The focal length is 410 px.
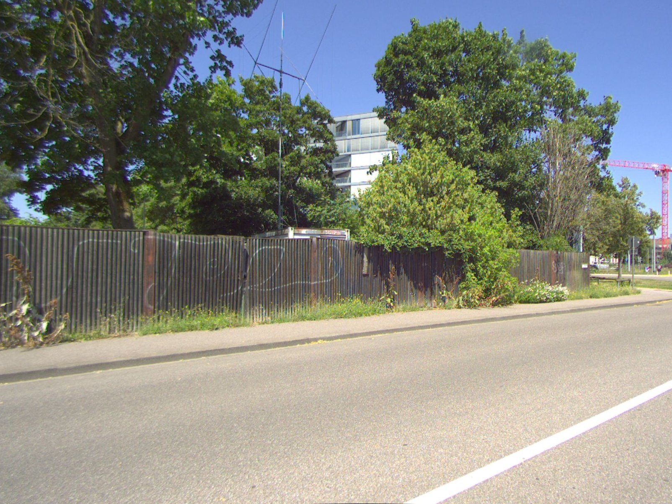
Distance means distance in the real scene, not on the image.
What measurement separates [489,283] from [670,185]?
25351mm

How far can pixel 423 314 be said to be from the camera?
430 inches

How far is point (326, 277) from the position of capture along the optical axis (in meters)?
11.4

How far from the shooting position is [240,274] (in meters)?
10.1

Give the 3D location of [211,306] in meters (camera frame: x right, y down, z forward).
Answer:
(-2.82, 1.19, 9.66)

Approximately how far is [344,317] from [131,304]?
475 cm

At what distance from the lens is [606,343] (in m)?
7.43

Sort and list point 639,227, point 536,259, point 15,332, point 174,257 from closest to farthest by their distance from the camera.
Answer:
point 15,332 < point 174,257 < point 536,259 < point 639,227

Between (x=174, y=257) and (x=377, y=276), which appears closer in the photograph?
(x=174, y=257)

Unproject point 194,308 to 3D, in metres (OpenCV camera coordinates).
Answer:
(-3.15, 1.20, 9.49)

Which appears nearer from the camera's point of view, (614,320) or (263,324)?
(263,324)

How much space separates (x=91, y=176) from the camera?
19.6 metres

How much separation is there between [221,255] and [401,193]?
29.2 feet

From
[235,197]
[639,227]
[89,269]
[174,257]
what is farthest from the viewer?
[639,227]

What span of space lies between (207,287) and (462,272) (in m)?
8.90

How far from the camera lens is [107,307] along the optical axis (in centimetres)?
860

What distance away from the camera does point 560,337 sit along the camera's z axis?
26.6 feet

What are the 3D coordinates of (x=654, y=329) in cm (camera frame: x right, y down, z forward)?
(726, 170, 893)

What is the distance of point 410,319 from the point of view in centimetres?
1004

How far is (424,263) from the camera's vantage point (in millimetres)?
13511

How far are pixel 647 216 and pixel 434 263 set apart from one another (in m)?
29.1

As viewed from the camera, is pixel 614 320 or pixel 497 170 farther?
pixel 497 170

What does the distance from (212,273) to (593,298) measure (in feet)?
48.0
